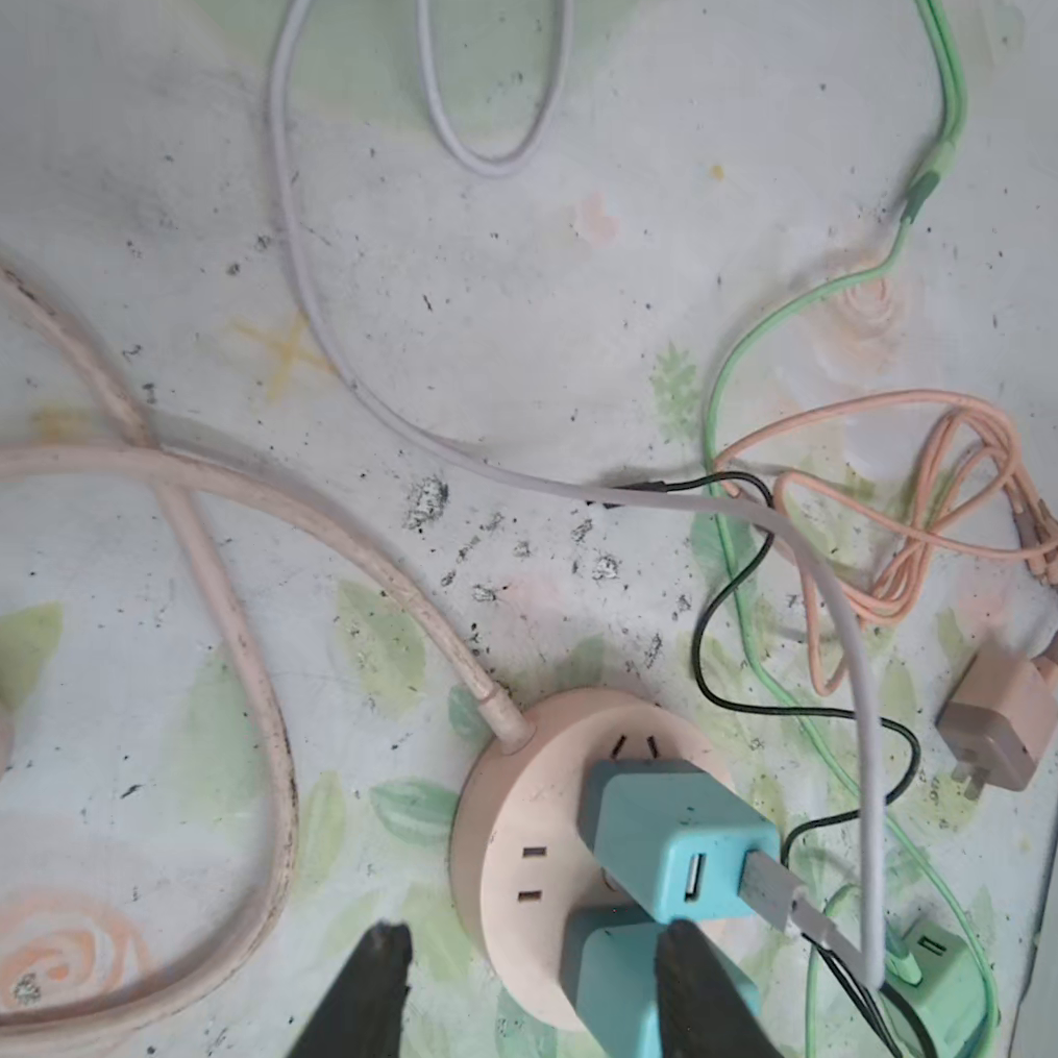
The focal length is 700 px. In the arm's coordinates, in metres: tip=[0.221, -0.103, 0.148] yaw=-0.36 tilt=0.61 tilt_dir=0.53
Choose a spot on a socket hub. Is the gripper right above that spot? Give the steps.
Socket hub: pixel (510, 832)
Where the gripper would land: (347, 739)
Gap right in the image ≈ 0.044 m
Gap up in the image ≈ -0.025 m
Image right, in the arm's axes = (cos(yaw), sin(yaw)) = (cos(-0.36), sin(-0.36)) = (0.936, -0.352)
Image up, in the arm's axes = (-sin(yaw), cos(yaw)) = (0.352, 0.936)
Move = gap right × image right + gap up × image up = 0.044 × (0.936, -0.352) + (-0.025) × (0.352, 0.936) = (0.032, -0.039) m
New position = tip + move = (0.221, -0.103) + (0.032, -0.039) = (0.253, -0.142) m
Length of the move = √(0.032² + (-0.039)²) = 0.050 m
Lined up (within 0.02 m)? 0.050 ≥ 0.02, so no
